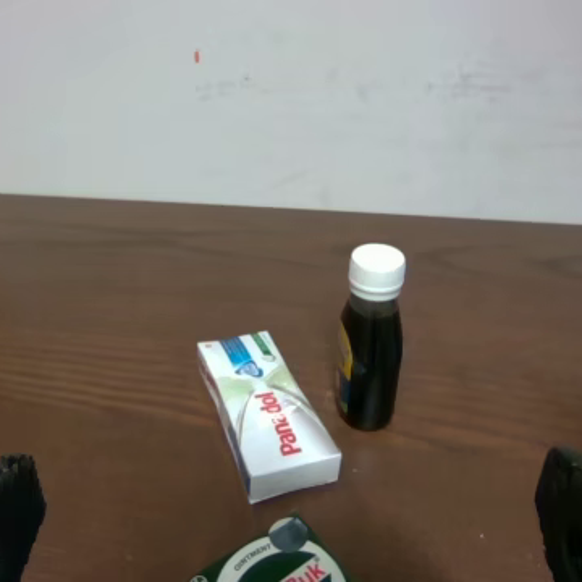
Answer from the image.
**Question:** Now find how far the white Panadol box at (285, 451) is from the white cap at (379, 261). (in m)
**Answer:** ~0.111 m

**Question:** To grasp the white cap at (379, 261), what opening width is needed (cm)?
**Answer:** ~2.8 cm

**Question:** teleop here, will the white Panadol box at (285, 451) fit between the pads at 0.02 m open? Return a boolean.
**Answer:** false

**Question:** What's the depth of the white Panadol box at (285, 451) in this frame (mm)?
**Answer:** ~273 mm

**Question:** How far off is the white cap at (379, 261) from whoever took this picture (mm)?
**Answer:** ~276 mm

